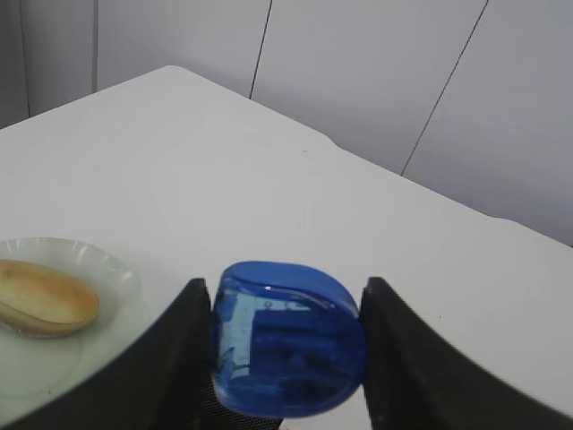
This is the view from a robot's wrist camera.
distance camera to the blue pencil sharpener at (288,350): 0.101 m.
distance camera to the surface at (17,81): 1.508 m.
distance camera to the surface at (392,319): 0.092 m.
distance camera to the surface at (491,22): 0.792 m.
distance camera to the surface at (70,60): 1.312 m.
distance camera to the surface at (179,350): 0.082 m.
